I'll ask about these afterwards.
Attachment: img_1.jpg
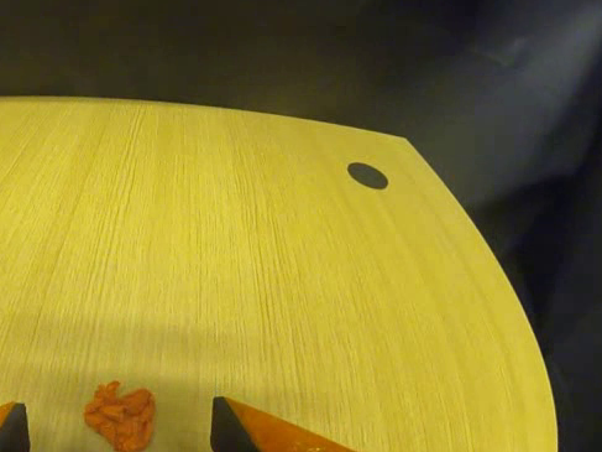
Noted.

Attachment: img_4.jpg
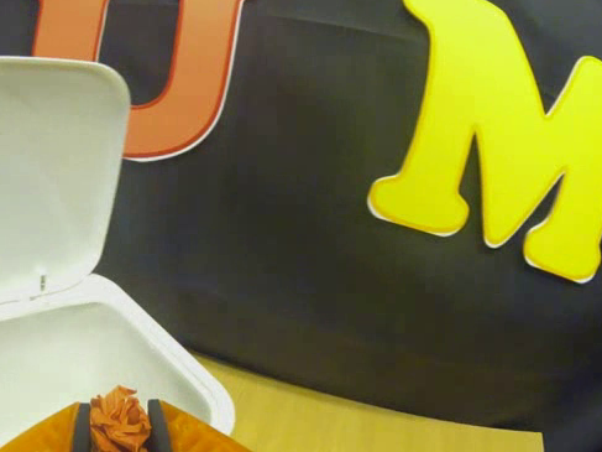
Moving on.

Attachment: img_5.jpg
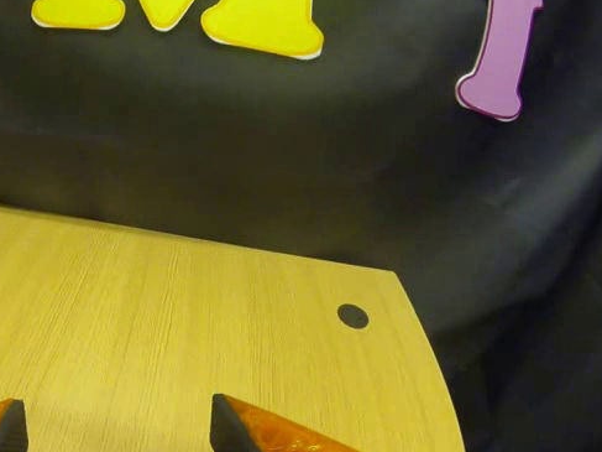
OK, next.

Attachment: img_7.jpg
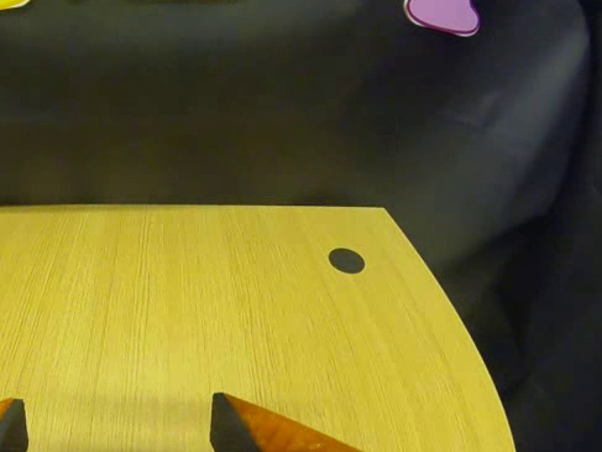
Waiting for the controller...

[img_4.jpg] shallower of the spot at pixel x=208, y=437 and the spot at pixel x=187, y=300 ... the spot at pixel x=208, y=437
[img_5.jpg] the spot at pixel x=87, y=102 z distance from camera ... 17.1 in
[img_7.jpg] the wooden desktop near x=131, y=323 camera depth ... 15.7 in
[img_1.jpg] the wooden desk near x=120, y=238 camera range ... 11.6 in
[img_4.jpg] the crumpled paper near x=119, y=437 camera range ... 3.9 in
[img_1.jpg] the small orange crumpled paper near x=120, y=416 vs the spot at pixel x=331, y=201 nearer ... the small orange crumpled paper near x=120, y=416
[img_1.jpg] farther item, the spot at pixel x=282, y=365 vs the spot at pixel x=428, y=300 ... the spot at pixel x=428, y=300
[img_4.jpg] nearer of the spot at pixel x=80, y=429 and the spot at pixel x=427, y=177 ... the spot at pixel x=80, y=429
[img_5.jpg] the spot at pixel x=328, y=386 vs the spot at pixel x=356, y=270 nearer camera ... the spot at pixel x=328, y=386
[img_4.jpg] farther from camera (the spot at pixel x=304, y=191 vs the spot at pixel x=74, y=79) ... the spot at pixel x=304, y=191
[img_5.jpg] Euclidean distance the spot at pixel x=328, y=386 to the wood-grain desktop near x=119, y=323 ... 11.2 in
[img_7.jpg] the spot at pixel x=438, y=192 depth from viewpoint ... 27.4 in
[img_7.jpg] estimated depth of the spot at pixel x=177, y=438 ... 11.9 in
